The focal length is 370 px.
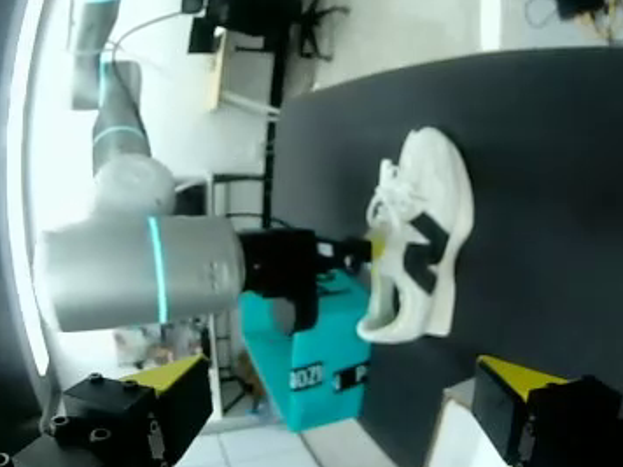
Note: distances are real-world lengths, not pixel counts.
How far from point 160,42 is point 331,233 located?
2918 mm

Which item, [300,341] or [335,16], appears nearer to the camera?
[300,341]

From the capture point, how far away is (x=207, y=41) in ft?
8.918

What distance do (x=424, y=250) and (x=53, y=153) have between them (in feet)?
11.027

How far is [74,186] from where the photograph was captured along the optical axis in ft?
9.112

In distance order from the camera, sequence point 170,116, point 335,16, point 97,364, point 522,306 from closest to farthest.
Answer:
point 522,306 → point 335,16 → point 170,116 → point 97,364

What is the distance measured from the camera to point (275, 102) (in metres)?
3.360

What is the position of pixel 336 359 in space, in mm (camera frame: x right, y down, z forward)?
(43, 229, 643)

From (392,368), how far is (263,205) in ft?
9.928

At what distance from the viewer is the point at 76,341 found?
3117 millimetres

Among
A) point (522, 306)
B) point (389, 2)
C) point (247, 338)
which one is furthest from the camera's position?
point (389, 2)

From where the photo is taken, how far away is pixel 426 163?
1.423 feet

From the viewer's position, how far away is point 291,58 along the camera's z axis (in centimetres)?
310.9

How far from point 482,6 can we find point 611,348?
1418 millimetres

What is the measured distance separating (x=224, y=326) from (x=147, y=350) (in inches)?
34.54

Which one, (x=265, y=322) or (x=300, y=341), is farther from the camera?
(x=265, y=322)

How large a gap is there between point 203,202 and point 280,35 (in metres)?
1.451

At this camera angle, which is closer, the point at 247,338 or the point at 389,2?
the point at 247,338

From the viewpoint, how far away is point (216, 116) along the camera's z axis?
313.4 centimetres

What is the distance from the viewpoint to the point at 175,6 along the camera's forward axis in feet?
8.975

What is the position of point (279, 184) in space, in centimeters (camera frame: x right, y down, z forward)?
(-10.2, -15.2, 114.1)

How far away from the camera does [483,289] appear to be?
0.422 meters

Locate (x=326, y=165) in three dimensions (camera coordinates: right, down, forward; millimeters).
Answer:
(32, -153, 822)
